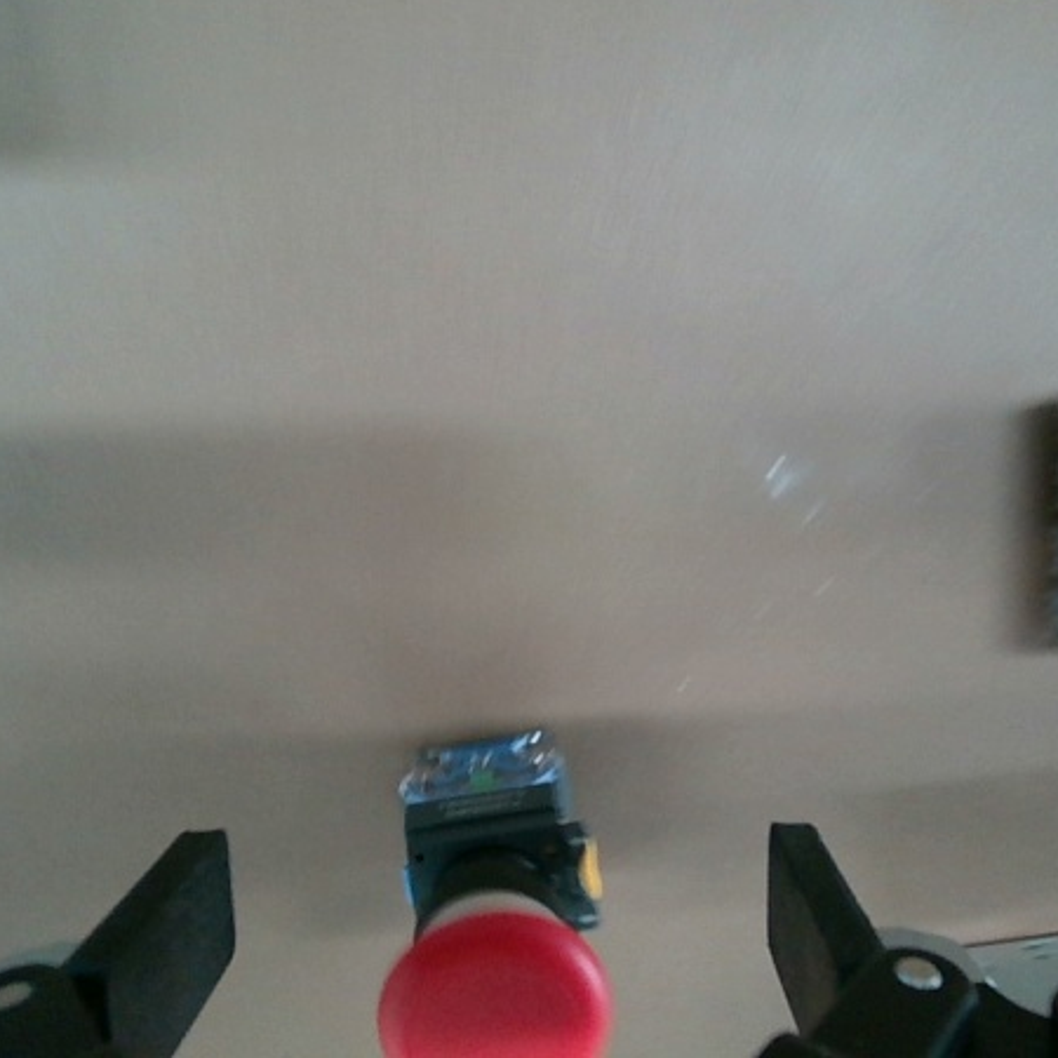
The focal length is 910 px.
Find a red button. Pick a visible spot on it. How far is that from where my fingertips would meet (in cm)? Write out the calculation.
Where the fingertips would meet: pixel (505, 848), depth ≈ 16.4 cm
Red button: pixel (497, 965), depth ≈ 14.0 cm
Ahead = object depth − fingertip depth = 14.0 − 16.4 = -2.4 cm
Right of the fingertips ≈ 0.0 cm
Down from the fingertips ≈ 0.9 cm
Total distance = √(ahead² + right² + down²) = √((-2.4)² + 0.0² + 0.9²) = 2.6 cm
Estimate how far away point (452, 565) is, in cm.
20.6
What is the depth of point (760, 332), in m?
0.203
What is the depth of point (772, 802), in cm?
22.4
